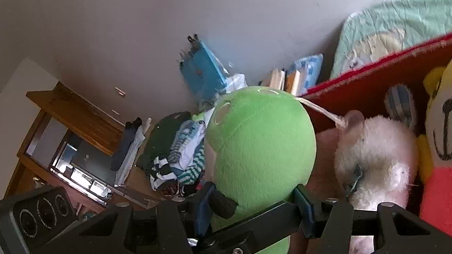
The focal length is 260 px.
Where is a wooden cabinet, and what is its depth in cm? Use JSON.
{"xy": [66, 116], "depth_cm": 155.6}
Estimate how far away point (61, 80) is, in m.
1.908
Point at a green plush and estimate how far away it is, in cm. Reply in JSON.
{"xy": [262, 143], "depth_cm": 12.5}
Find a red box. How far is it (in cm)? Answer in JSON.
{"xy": [375, 66], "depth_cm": 21.3}
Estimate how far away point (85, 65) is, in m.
1.413
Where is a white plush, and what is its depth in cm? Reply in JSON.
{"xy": [375, 161], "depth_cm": 17.5}
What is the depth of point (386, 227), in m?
0.069
